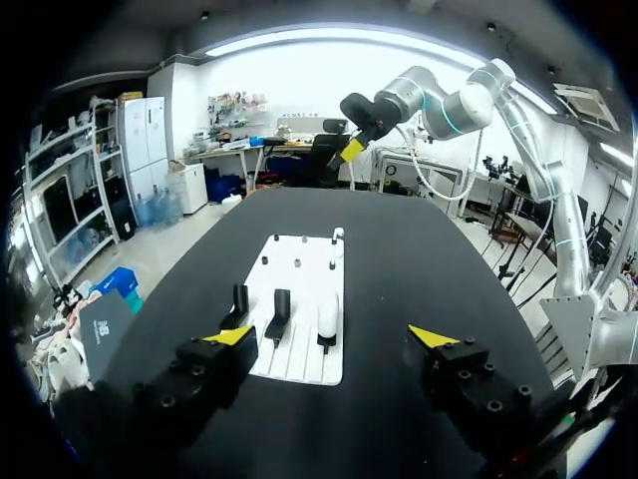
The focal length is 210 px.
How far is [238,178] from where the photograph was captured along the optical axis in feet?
8.874

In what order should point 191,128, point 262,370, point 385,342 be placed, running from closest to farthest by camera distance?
point 262,370
point 385,342
point 191,128

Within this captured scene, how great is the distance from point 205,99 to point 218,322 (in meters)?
3.976

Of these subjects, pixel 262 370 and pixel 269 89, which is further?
pixel 269 89

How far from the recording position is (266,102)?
8.096 feet

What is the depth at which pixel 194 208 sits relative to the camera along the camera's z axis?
7.597ft

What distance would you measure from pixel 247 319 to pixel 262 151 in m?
2.659

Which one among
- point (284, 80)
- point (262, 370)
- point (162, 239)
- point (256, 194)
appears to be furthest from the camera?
point (284, 80)

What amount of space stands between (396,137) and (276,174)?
5.765 feet

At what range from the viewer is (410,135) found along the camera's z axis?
92.30 inches

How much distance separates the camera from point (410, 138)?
237.5 centimetres

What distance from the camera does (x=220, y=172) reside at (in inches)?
114.41

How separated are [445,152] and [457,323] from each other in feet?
10.490

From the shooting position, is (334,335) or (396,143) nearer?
(334,335)

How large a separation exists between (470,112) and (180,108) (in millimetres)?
3888

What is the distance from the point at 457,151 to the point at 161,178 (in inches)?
174.89

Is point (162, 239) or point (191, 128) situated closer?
point (162, 239)

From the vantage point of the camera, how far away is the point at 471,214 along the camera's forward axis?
9.507 ft

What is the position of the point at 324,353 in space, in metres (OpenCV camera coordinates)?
(-0.011, 0.121, 0.228)

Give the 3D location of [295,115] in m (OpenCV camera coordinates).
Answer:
(-0.558, -1.991, 2.582)

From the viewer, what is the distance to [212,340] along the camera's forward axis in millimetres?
77

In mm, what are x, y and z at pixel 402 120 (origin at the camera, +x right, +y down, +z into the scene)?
(150, -287, 379)

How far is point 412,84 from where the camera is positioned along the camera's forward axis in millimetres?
333
